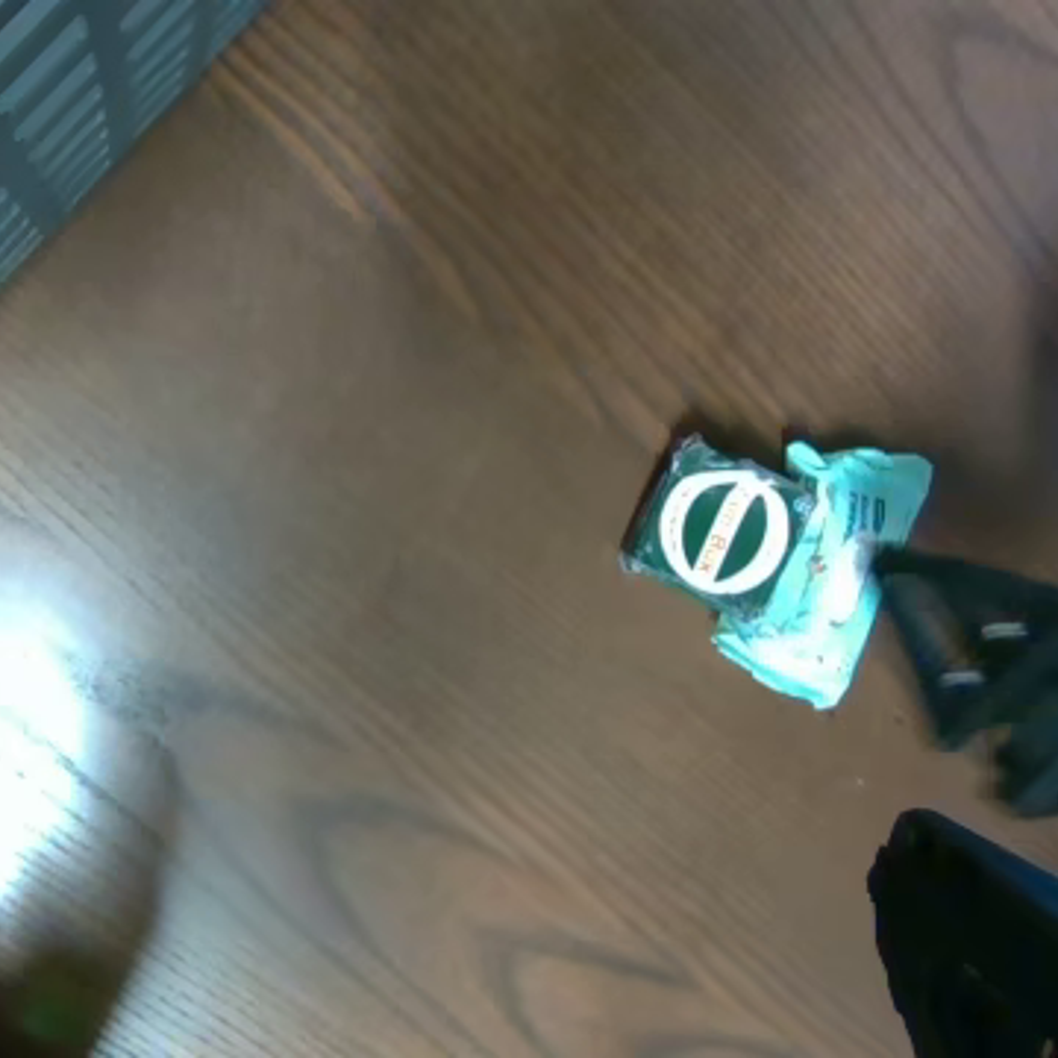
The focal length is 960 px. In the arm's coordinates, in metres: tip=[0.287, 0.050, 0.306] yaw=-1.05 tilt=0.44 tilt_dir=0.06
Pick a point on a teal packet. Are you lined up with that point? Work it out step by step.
Teal packet: at (794, 645)
Spot straight below the gripper: (248, 561)
Gap right in the image ~ 0.238 m
Gap up in the image ~ -0.035 m
Image right, in the arm's axes = (cos(yaw), sin(yaw)) = (cos(-1.05), sin(-1.05)) = (0.498, -0.867)
Image up, in the arm's axes = (-sin(yaw), cos(yaw)) = (0.867, 0.498)
Move = gap right * image right + gap up * image up = 0.238 * (0.498, -0.867) + (-0.035) * (0.867, 0.498) = (0.088, -0.224) m
Target = tip + move = (0.287, 0.050) + (0.088, -0.224) = (0.375, -0.174) m
Distance to move = sqrt(0.088**2 + (-0.224)**2) = 0.241 m
Lined up (within 0.02 m)? 0.241 >= 0.02, so no
